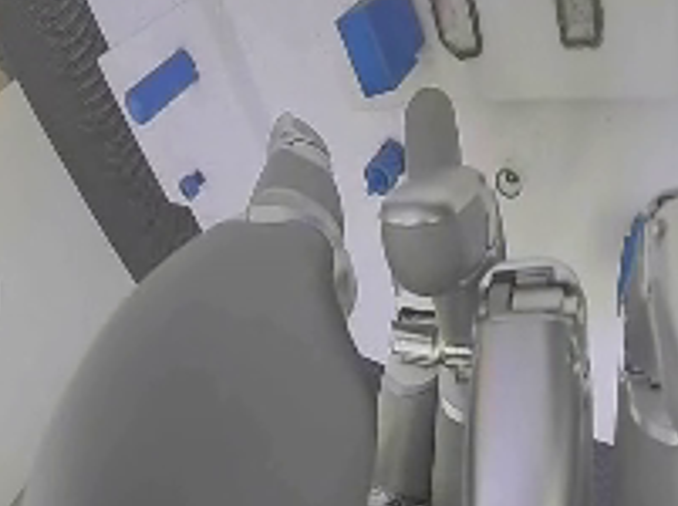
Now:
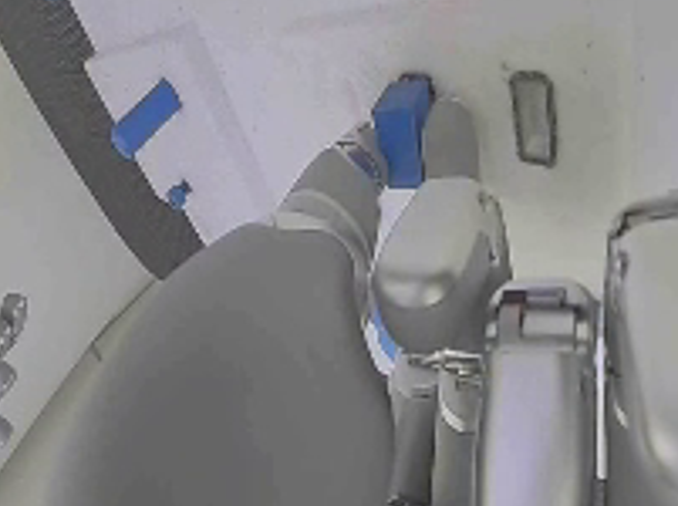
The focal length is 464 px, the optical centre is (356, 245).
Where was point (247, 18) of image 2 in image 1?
out of view
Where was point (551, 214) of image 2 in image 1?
[597, 112]
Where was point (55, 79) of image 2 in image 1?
[64, 87]
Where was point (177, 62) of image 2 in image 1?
[195, 29]
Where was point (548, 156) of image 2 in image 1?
[592, 36]
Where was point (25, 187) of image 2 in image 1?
[31, 232]
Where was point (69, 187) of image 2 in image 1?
[75, 234]
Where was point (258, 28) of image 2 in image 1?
out of view
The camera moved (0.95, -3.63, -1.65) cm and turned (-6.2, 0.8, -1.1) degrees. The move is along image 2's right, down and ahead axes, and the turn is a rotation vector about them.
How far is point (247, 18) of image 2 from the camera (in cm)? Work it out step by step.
Same point in image 1: out of view, so can't triangulate
Estimated depth ≈ 17.5 cm
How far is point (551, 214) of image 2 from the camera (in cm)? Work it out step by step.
Same point in image 1: (597, 112)
Lens distortion: too large to triangulate
Estimated depth ≈ 13.8 cm
